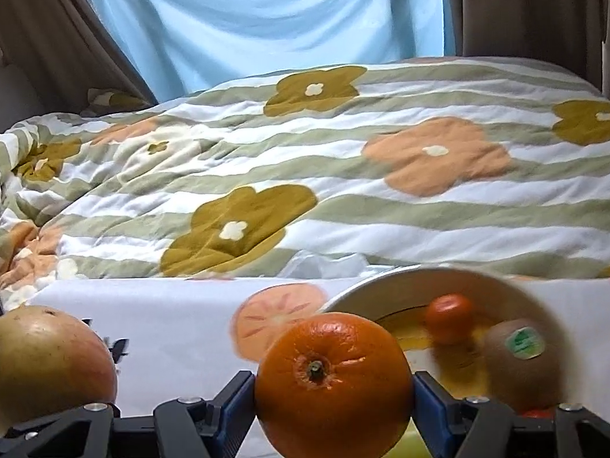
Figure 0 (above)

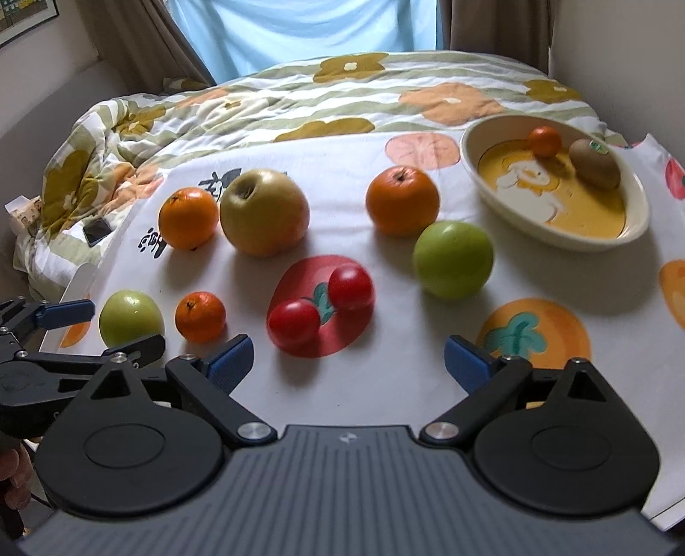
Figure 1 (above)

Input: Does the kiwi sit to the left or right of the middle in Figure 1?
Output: right
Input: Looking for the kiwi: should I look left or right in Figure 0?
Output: right
